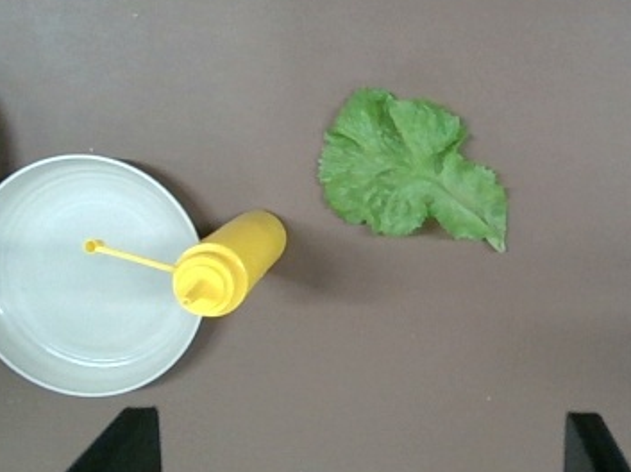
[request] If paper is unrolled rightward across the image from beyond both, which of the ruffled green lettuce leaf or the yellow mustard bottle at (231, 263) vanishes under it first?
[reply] the yellow mustard bottle
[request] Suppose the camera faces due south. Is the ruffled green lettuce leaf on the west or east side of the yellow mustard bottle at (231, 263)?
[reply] west
